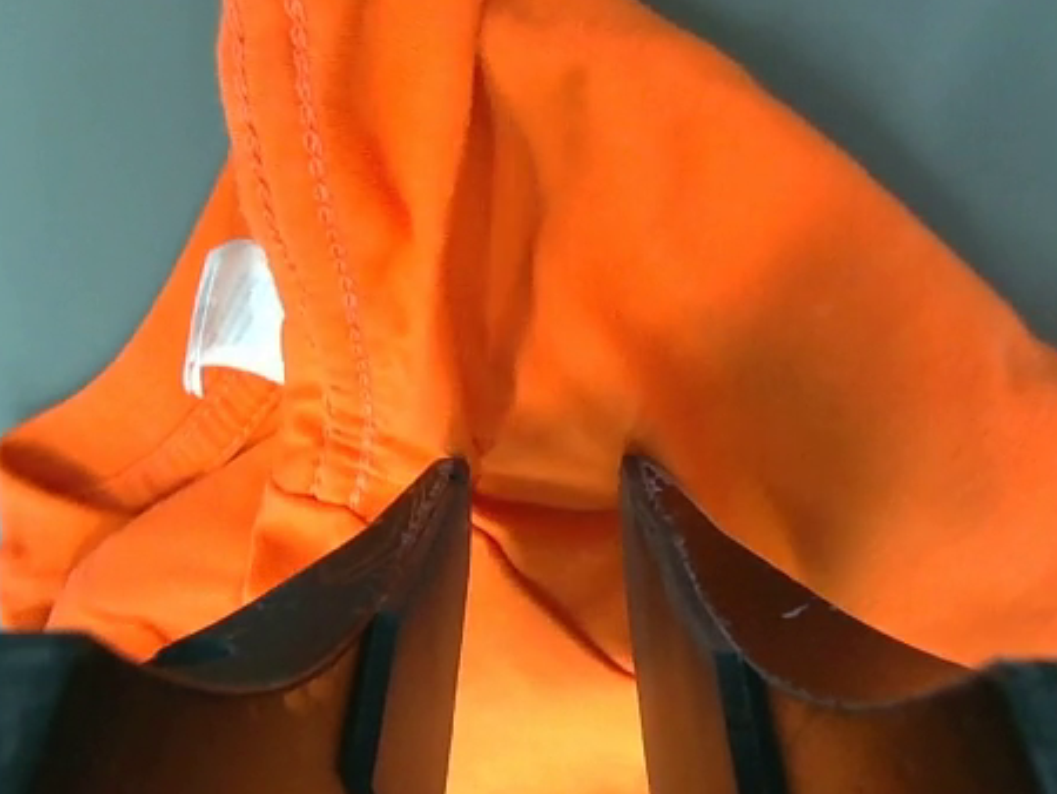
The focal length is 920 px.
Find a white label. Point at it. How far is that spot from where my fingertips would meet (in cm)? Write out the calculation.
Where the fingertips would meet: at (546, 481), depth ≈ 14.9 cm
White label: at (231, 315), depth ≈ 16.3 cm
Forward = object depth − fingertip depth = 16.3 − 14.9 = 1.4 cm
Right of the fingertips ≈ -5.6 cm
Down from the fingertips ≈ -2.8 cm
Total distance = √(forward² + right² + down²) = √(1.4² + (-5.6)² + (-2.8)²) = 6.4 cm
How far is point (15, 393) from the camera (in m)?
0.196
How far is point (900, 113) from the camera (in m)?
0.116
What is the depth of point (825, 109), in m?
0.120
